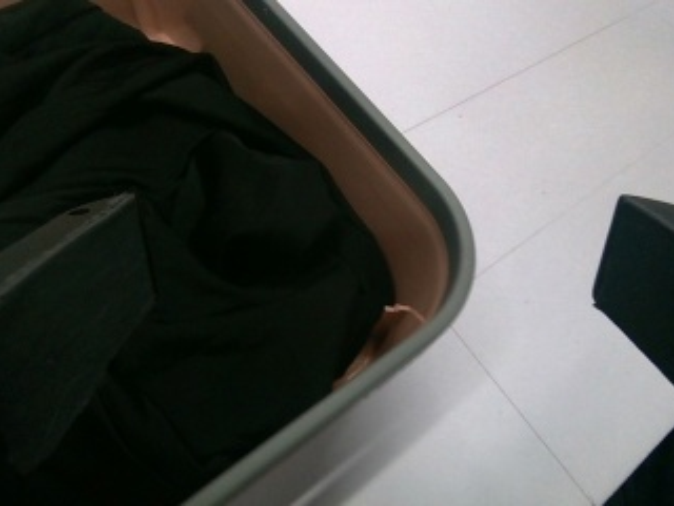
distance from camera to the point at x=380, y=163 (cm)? Depth: 16.0 cm.
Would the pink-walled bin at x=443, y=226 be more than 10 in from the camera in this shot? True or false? False.
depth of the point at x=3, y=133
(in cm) 19.8 cm, roughly.
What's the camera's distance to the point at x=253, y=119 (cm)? 19.9 cm, roughly.
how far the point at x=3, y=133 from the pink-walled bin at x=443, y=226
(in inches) Approximately 7.6 in.
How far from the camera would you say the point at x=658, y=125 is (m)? Close to 0.292 m.
